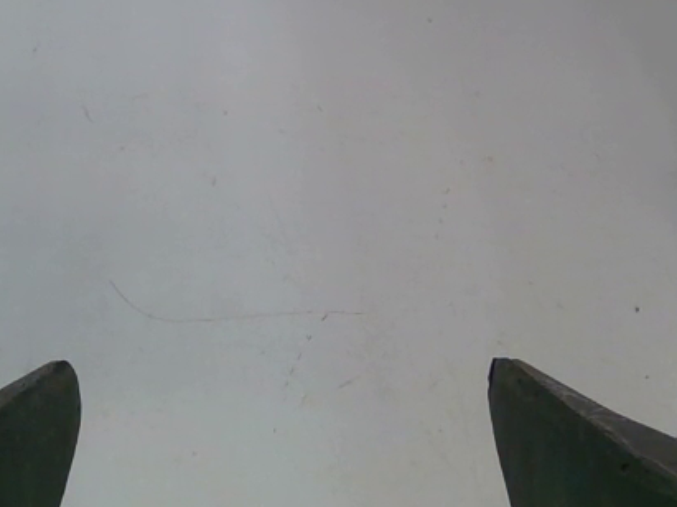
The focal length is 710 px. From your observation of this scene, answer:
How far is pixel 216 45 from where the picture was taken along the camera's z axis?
22.49 inches

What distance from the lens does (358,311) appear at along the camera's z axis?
47.5 centimetres

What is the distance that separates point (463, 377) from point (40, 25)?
16.09 inches

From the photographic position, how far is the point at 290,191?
51.3cm

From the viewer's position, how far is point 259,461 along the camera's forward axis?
1.323ft

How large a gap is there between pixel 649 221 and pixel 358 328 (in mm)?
282

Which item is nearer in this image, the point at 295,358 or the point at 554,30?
the point at 295,358

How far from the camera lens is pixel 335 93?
578mm

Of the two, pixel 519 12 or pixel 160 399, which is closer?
pixel 160 399

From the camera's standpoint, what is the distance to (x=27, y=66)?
510 millimetres

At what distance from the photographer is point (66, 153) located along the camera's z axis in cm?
48.0

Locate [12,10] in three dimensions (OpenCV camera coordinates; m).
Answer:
(-0.252, -0.187, 0.536)

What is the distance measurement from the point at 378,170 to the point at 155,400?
24.7 cm

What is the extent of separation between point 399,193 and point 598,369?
0.620ft

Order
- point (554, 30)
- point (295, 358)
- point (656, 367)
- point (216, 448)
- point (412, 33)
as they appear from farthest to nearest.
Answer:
point (554, 30), point (412, 33), point (656, 367), point (295, 358), point (216, 448)

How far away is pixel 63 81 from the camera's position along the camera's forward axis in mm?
512

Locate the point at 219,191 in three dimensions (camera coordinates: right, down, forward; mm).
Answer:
(-84, -43, 497)

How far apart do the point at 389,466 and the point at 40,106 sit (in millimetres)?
344

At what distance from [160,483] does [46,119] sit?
270 mm

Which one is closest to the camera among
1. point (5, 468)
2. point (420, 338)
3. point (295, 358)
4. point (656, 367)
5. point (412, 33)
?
point (5, 468)

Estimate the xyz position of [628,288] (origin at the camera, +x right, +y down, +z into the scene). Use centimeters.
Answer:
(21.8, 2.7, 55.0)

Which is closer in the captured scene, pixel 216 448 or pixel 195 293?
pixel 216 448

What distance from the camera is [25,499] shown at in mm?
112
